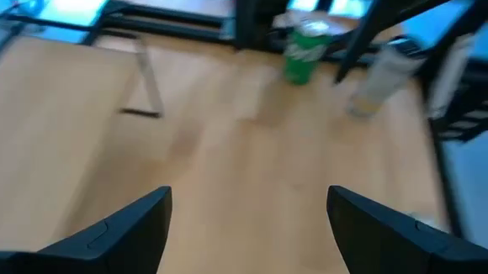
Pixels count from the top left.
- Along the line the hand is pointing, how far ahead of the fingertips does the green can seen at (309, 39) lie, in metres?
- 0.409 m.
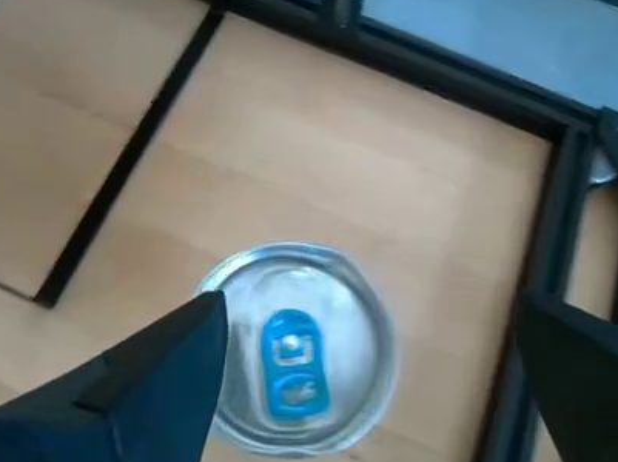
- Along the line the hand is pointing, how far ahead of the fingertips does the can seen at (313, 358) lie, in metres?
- 0.118 m.
